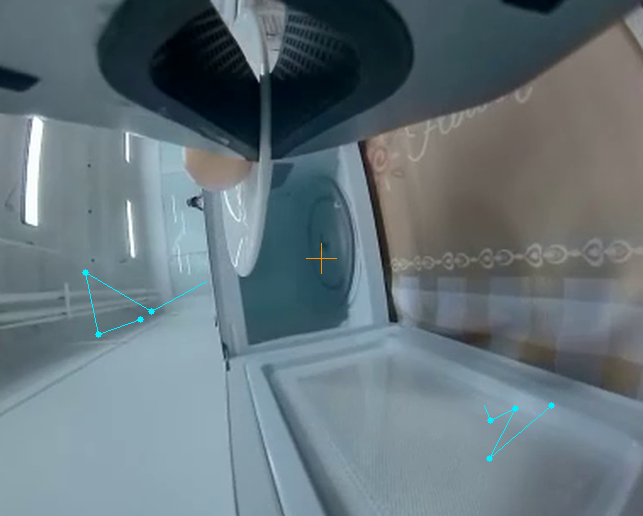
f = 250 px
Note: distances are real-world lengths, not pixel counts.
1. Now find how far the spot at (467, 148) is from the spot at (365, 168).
7.5 inches
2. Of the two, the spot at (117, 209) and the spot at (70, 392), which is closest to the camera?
The spot at (70, 392)
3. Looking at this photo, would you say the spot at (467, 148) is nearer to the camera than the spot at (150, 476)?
Yes
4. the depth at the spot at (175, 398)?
32.4 inches
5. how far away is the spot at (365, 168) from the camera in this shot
16.1 inches
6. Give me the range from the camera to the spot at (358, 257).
14.6 inches
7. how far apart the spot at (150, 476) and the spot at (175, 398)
19.0 inches
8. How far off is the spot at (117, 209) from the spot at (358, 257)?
219.5 inches
